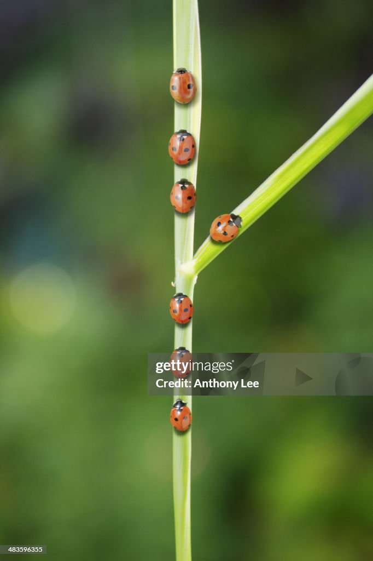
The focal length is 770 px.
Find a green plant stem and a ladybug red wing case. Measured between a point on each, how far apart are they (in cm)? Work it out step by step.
Green plant stem: pixel (292, 170), depth ≈ 14.8 cm
Ladybug red wing case: pixel (182, 86), depth ≈ 15.6 cm
Offset across the image ≈ 2.8 cm
Depth offset = 15.6 - 14.8 = 0.8 cm
Distance = sqrt(offset across the image^2 + depth offset^2) = sqrt(2.8^2 + 0.8^2) = 2.9 cm
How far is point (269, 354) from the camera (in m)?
0.210
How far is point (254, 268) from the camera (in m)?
0.213
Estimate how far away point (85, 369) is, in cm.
22.3
